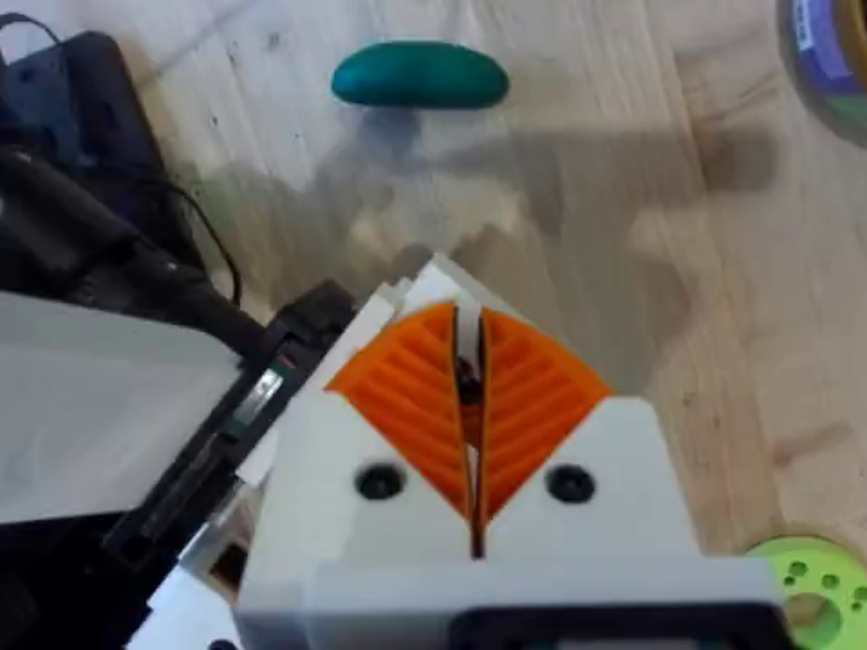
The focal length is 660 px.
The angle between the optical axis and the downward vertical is 16 degrees.
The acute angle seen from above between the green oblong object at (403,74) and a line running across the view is 0 degrees.
